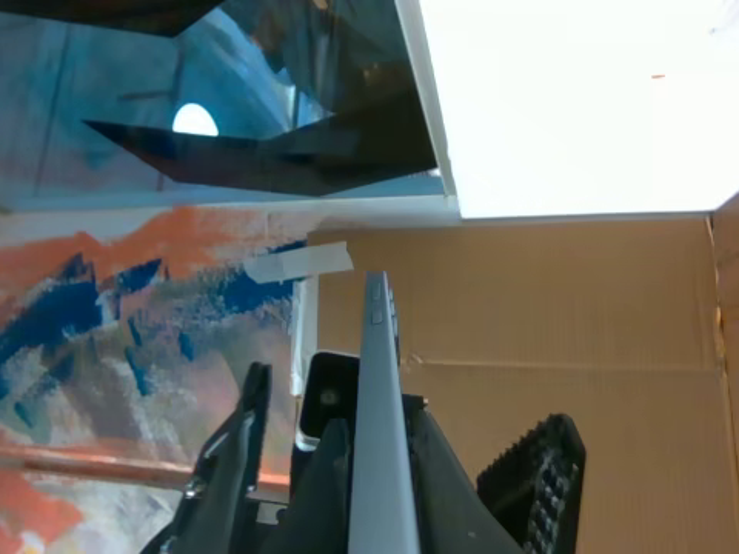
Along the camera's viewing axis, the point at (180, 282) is 36.1 inches out.
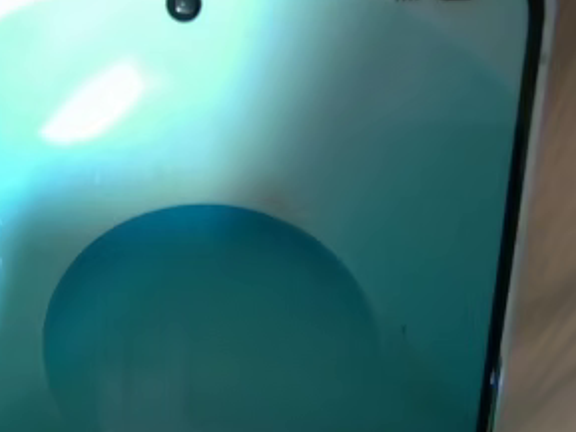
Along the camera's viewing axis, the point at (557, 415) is 18.4 inches out.
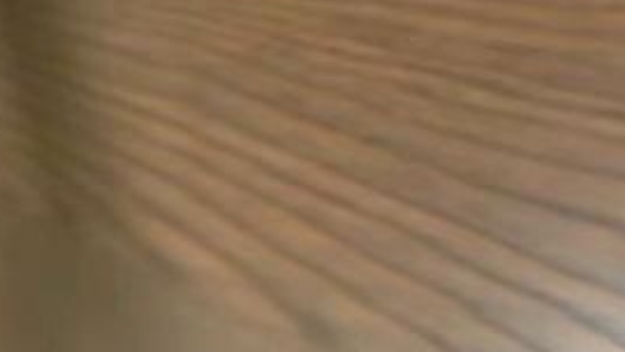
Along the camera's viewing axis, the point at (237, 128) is 10.8 inches out.
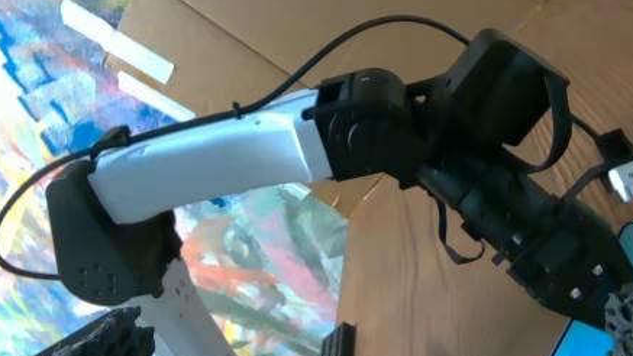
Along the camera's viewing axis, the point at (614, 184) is 11.5 inches out.
